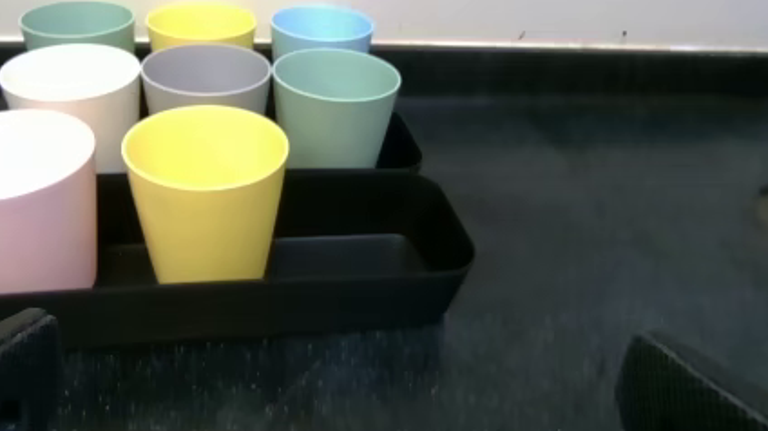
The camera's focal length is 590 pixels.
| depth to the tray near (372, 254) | 33.7 centimeters |
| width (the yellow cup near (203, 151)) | 6.1 centimeters |
